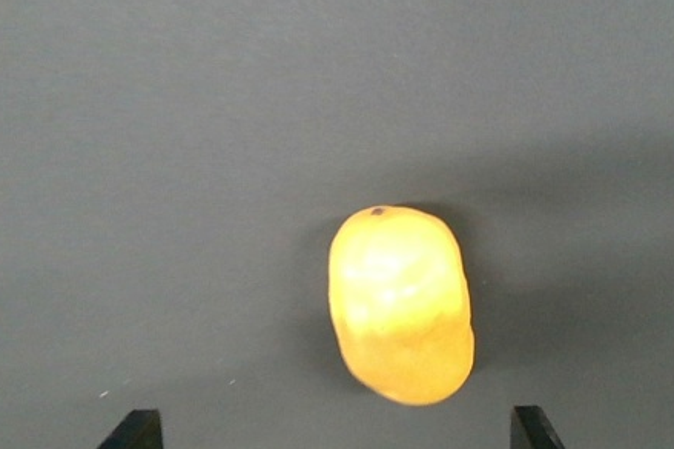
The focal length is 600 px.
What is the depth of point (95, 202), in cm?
27.8
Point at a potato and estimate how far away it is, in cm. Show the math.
Pixel: (399, 303)
Opposite edges: (391, 206), (408, 404)
Size in the image = sqrt((408 - 391)^2 + (404 - 206)^2) = 199 px
True size ≈ 8.4 cm
Depth = focal length * true size / size in the image = 600 * 8.4 / 199 = 25.3 cm
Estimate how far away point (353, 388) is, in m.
0.302
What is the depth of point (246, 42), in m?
0.259
